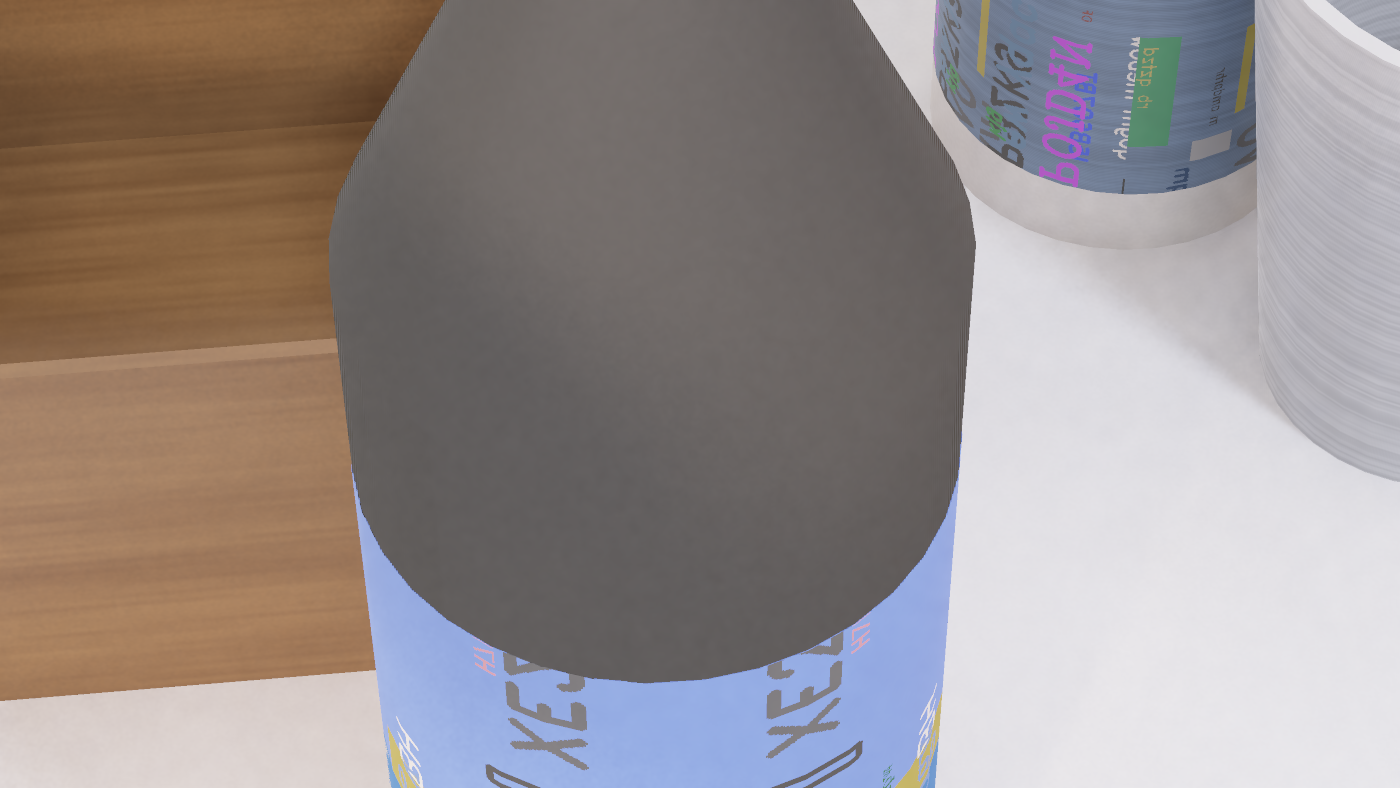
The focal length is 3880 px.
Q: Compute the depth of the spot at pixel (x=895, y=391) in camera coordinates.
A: 0.438 meters
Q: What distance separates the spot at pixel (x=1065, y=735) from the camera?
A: 0.634 meters
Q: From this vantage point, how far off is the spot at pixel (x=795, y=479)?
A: 0.435 meters
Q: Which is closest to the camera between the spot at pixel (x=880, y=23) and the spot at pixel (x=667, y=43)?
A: The spot at pixel (x=667, y=43)
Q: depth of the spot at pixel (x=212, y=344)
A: 0.683 meters
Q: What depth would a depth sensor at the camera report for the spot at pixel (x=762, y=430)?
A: 0.429 meters
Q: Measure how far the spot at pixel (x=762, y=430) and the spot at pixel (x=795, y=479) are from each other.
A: 0.008 meters
